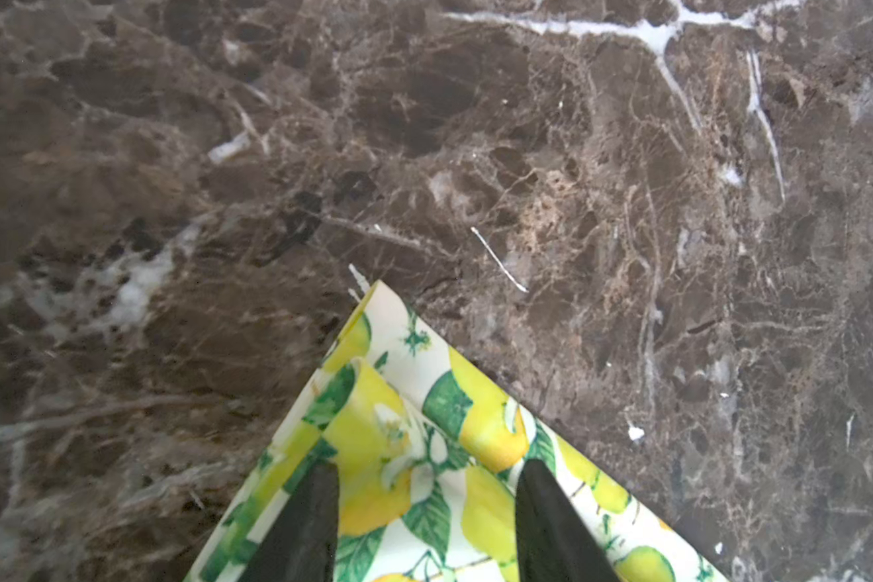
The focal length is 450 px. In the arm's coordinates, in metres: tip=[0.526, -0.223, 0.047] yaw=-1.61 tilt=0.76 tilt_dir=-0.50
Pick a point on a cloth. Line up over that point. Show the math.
Cloth: pixel (428, 438)
Where the gripper would land: (390, 468)
Gap right in the image ≈ 0.011 m
Gap up in the image ≈ 0.005 m
Image right, in the arm's axes = (cos(yaw), sin(yaw)) = (cos(-1.61), sin(-1.61)) = (-0.039, -0.999)
Image up, in the arm's axes = (-sin(yaw), cos(yaw)) = (0.999, -0.039)
Move = gap right × image right + gap up × image up = 0.011 × (-0.039, -0.999) + 0.005 × (0.999, -0.039) = (0.005, -0.011) m
Goal = tip + move = (0.526, -0.223) + (0.005, -0.011) = (0.531, -0.234) m
Length of the move = √(0.005² + (-0.011)²) = 0.012 m
Lined up already (within 0.02 m)? 0.012 < 0.02, so yes
